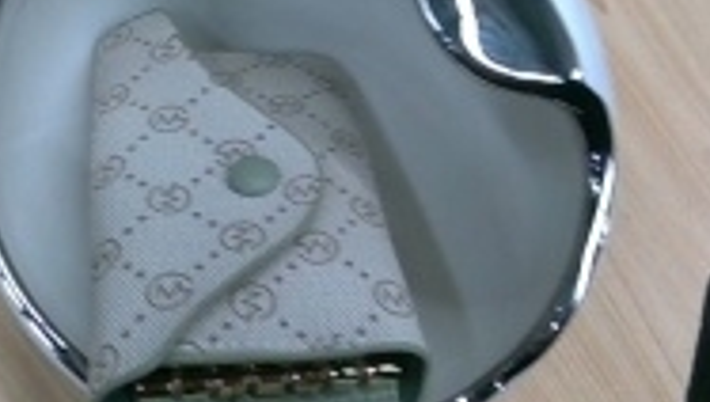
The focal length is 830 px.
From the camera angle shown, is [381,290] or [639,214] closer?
[381,290]

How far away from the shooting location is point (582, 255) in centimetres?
16.2

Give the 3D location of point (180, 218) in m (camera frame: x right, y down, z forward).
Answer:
(-0.033, 0.003, 0.154)

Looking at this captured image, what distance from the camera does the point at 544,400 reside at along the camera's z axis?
271 millimetres

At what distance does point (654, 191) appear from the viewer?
305mm

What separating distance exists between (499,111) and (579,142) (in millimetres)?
18

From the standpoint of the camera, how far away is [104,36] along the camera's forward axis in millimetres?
184

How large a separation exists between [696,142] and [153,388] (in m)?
0.241

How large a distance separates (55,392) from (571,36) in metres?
0.158

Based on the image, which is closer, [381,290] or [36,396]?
[381,290]

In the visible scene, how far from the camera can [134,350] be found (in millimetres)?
137

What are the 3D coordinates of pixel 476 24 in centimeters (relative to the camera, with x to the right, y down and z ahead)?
(2.0, -3.0, 14.7)

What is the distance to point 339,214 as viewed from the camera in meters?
0.163

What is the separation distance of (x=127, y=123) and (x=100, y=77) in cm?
1.7

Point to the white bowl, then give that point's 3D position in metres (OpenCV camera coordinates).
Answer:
(24, 13), at (-0.065, -0.037, 0.159)

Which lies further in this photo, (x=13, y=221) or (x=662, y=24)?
(x=662, y=24)

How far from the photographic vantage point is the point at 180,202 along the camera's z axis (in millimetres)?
156

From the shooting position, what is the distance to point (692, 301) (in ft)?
0.988
